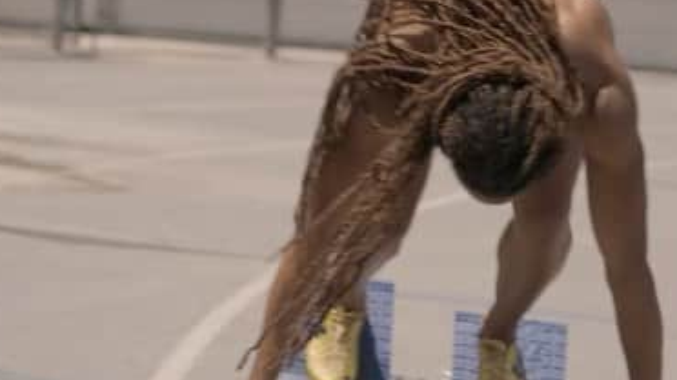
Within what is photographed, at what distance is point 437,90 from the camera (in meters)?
6.53

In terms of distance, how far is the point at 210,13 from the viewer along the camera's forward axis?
27226 millimetres

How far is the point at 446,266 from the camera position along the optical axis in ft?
38.9

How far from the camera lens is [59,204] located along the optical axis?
1253cm

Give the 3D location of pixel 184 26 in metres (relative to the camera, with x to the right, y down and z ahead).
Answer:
(-1.70, -1.82, 27.08)

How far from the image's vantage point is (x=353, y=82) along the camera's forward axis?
22.6ft

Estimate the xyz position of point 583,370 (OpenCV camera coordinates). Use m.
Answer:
(0.95, 0.70, 9.36)

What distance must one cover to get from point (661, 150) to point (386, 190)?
41.2 feet

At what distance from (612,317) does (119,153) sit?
5.23 metres

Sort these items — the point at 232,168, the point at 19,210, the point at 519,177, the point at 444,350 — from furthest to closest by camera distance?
the point at 232,168, the point at 19,210, the point at 444,350, the point at 519,177

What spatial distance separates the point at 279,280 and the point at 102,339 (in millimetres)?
2053

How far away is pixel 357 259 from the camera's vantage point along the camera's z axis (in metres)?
6.87

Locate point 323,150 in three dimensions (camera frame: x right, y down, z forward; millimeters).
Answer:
(-44, -115, 7002)

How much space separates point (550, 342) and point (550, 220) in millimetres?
540

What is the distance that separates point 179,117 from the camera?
18194mm

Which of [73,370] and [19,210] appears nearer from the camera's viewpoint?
[73,370]

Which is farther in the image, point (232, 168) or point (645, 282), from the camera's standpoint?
point (232, 168)

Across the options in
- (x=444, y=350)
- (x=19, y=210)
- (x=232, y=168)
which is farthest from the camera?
(x=232, y=168)

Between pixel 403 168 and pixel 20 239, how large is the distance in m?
4.80

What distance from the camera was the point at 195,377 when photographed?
331 inches

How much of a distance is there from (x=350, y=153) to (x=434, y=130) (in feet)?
1.63

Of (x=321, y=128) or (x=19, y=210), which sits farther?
(x=19, y=210)

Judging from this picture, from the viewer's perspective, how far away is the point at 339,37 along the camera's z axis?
28.3m
